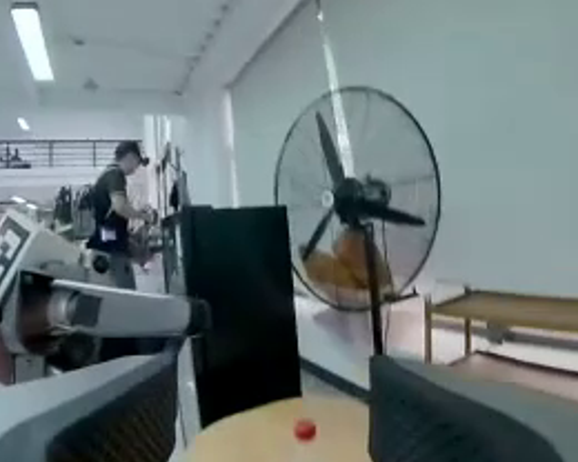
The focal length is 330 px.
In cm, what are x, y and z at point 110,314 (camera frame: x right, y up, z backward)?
(-10.9, -5.3, -19.0)

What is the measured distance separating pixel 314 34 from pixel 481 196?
154.5 cm

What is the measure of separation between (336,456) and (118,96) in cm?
426.9

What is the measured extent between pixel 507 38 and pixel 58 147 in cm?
537.8

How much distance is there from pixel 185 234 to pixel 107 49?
2.935m

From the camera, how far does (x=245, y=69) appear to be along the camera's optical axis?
2.997 meters

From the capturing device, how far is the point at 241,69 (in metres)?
3.068

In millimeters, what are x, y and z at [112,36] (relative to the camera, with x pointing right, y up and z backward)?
(-1656, 1806, -2619)

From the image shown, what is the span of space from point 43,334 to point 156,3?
300.3 cm

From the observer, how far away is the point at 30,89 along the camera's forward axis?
293.2 cm

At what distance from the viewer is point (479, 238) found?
4.300 ft

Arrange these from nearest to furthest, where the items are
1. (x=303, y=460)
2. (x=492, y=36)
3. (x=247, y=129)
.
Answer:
(x=303, y=460) < (x=492, y=36) < (x=247, y=129)

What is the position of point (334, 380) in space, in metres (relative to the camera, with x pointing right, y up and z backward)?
(0.267, -0.875, -1.893)

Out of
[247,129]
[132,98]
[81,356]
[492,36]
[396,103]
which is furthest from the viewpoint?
[132,98]

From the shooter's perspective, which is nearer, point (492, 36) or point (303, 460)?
point (303, 460)

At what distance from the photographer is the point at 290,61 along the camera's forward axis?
233.6 centimetres

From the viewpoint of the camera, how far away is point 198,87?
3.708 metres

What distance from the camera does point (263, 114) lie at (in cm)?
280.2

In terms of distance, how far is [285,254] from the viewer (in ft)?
3.961

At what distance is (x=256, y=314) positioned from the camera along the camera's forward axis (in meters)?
1.137

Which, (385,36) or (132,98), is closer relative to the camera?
(385,36)

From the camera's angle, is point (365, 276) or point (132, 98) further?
point (132, 98)

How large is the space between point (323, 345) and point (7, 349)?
1891mm
